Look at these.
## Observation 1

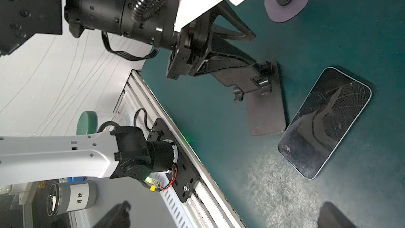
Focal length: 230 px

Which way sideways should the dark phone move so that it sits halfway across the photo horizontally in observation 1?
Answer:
Left
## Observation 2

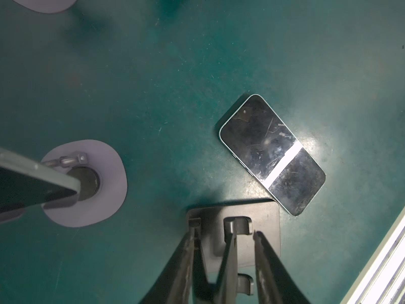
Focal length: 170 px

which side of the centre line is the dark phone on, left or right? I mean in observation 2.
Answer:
Right
